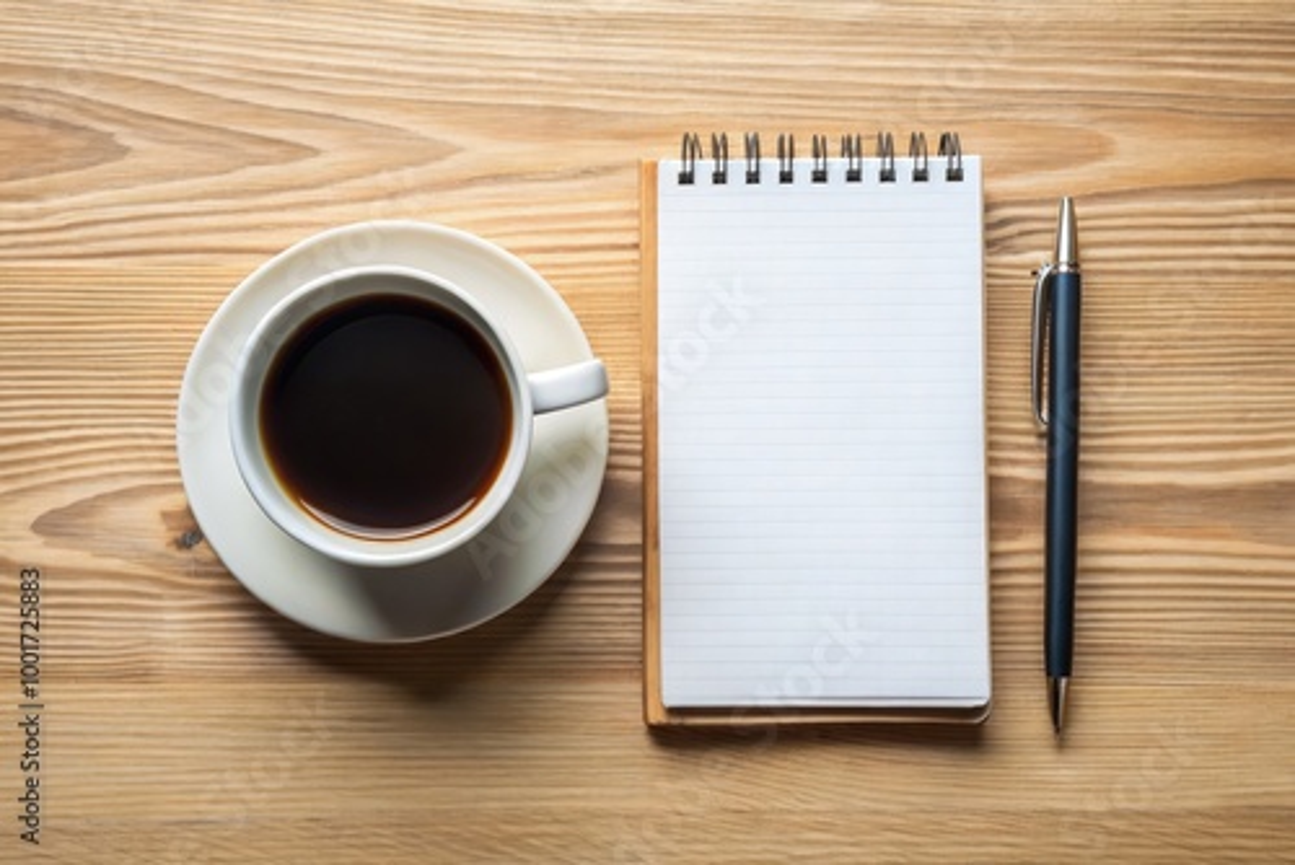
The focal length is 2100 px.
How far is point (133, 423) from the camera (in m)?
0.593
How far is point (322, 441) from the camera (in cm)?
55.7
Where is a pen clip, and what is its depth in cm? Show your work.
Pixel: (1039, 340)
Edge pixels: (1039, 426), (1042, 265)
Size in pixels = sqrt((1042 - 1039)**2 + (426 - 265)**2) = 161 px
Physical size ~ 4.6 cm
Distance = focal length * physical size / size in pixels = 2100 * 4.6 / 161 = 60.0 cm
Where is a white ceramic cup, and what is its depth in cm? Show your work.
Pixel: (462, 309)
Edge pixels: (231, 431), (604, 389)
Size in pixels = sqrt((604 - 231)**2 + (431 - 389)**2) = 375 px
Physical size ~ 9.7 cm
Distance = focal length * physical size / size in pixels = 2100 * 9.7 / 375 = 54.3 cm
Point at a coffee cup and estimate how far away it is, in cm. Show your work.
Pixel: (389, 415)
Edge pixels: (229, 431), (604, 389)
Size in pixels = sqrt((604 - 229)**2 + (431 - 389)**2) = 377 px
Physical size ~ 10.0 cm
Distance = focal length * physical size / size in pixels = 2100 * 10.0 / 377 = 55.7 cm
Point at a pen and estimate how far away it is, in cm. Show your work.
Pixel: (1060, 451)
Edge pixels: (1060, 731), (1065, 198)
Size in pixels = sqrt((1065 - 1060)**2 + (731 - 198)**2) = 533 px
Physical size ~ 15.0 cm
Distance = focal length * physical size / size in pixels = 2100 * 15.0 / 533 = 59.1 cm
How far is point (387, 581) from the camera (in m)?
0.569
